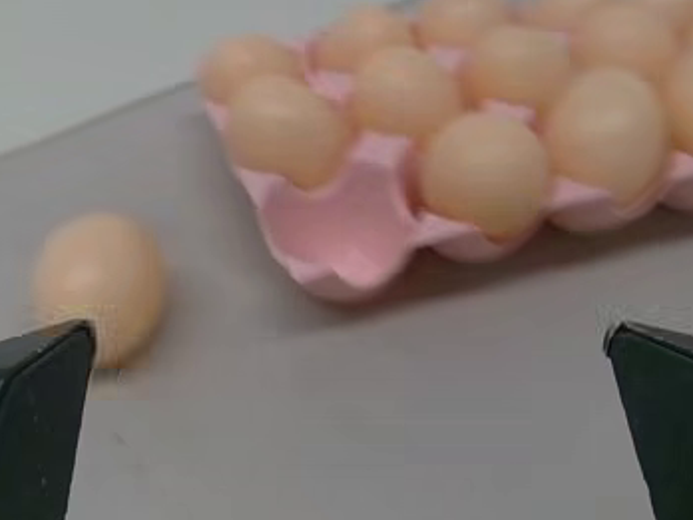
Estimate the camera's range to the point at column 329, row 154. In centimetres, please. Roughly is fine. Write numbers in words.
twenty-six centimetres
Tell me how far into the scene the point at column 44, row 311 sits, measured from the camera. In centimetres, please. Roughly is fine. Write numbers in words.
twenty-one centimetres
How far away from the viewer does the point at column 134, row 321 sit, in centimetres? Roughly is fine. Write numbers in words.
twenty-one centimetres
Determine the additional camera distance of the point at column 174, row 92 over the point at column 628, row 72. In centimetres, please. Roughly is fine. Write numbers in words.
seven centimetres
